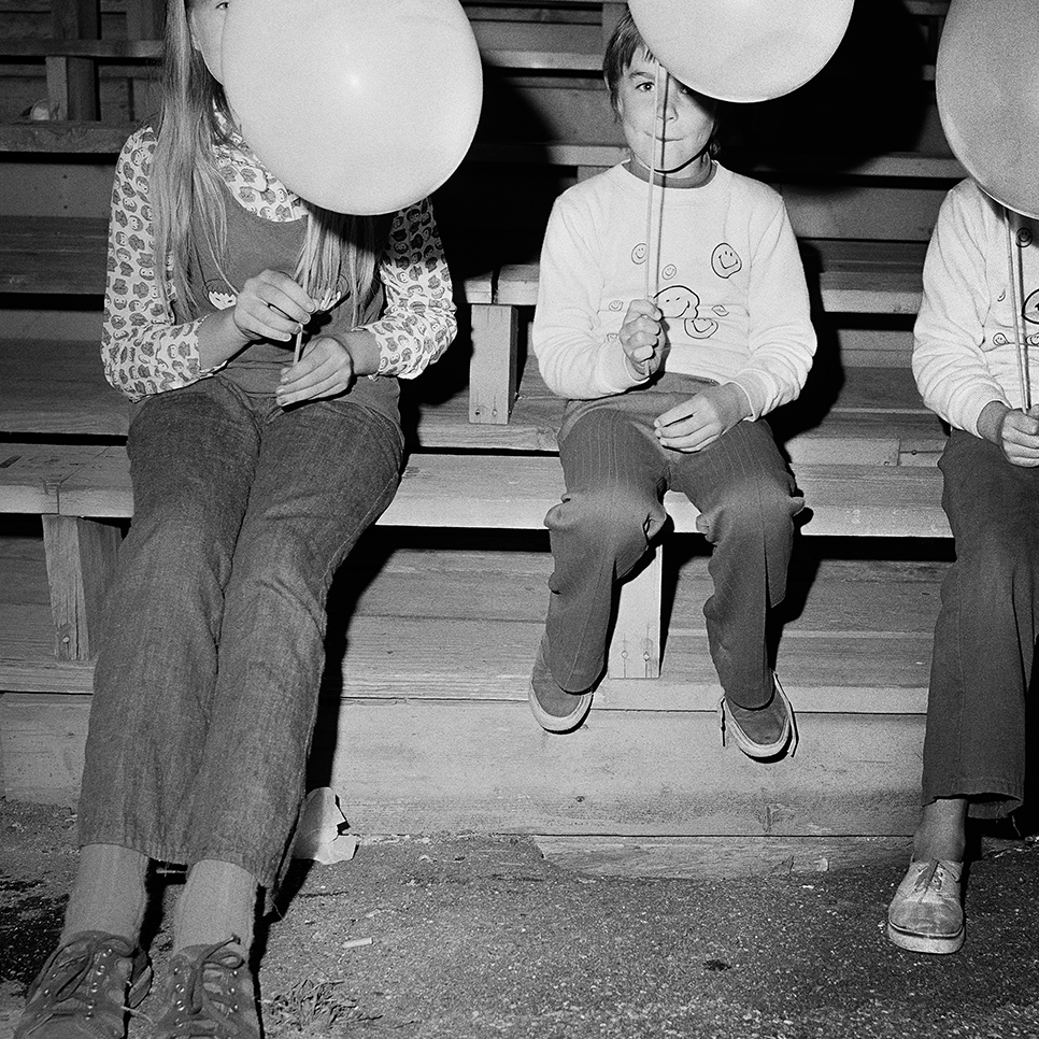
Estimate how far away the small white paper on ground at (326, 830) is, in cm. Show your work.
Opposite edges: (326, 786), (326, 864)
Real size ≈ 11.9 cm
Size in the image = 864 - 786 = 78 px
Focal length ≈ 1430 px
Distance = focal length × real size / size in the image = 1430 × 11.9 / 78 = 218.2 cm
